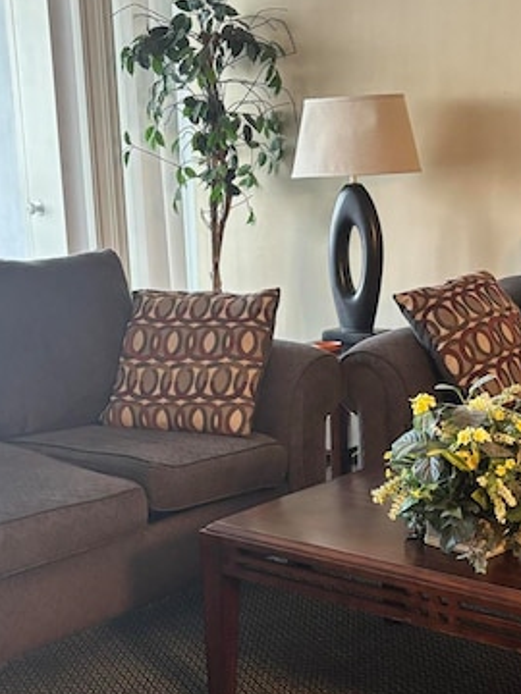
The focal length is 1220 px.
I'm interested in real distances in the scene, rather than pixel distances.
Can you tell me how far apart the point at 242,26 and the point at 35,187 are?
1212 mm

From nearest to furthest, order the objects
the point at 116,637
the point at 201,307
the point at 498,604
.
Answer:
the point at 498,604, the point at 116,637, the point at 201,307

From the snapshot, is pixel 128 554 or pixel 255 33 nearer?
pixel 128 554

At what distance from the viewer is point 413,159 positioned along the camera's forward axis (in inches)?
175

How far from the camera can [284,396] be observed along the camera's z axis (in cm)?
366

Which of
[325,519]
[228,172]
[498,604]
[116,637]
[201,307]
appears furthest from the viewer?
[228,172]

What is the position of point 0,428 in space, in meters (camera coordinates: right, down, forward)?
(-0.78, 0.25, 3.69)

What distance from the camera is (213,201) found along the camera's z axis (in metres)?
5.03

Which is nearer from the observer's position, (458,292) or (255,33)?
(458,292)

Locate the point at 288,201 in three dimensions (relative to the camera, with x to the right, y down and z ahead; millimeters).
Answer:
(121, -605, 5314)

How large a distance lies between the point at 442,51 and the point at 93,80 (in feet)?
4.71

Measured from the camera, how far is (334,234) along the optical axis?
15.2ft

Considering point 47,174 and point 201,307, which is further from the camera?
point 47,174

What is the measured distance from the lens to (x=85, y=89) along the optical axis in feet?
17.0

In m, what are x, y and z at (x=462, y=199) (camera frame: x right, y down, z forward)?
(0.76, -0.55, 4.71)

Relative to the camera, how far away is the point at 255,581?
2.65 m

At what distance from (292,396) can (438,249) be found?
4.62ft

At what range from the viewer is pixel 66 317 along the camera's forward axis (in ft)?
12.7

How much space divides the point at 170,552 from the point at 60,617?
0.40 m

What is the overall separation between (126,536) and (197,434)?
0.52 metres

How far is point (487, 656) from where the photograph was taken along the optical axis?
9.82 ft

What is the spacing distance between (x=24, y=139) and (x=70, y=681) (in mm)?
3279

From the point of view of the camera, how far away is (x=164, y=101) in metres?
5.43
